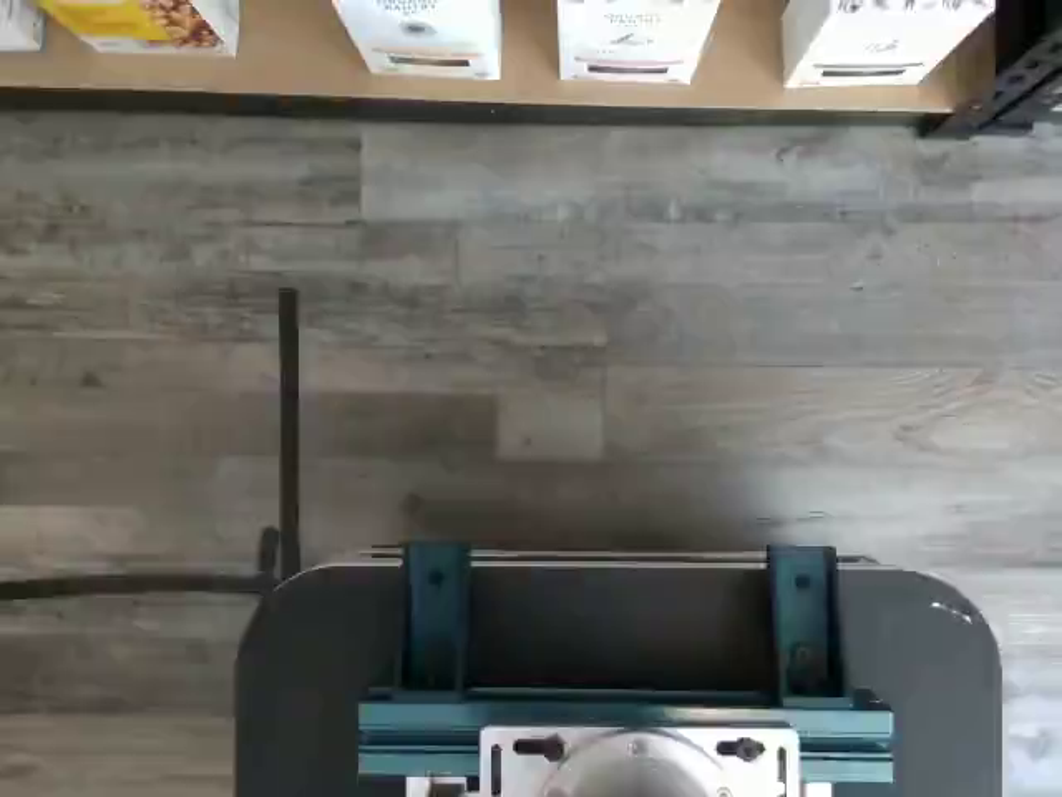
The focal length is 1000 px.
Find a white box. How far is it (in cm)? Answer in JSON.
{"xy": [838, 42], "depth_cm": 79.6}
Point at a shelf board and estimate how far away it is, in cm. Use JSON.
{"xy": [296, 50], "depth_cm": 92.8}
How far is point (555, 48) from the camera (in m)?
0.922
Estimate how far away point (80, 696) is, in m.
0.997
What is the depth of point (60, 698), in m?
0.998
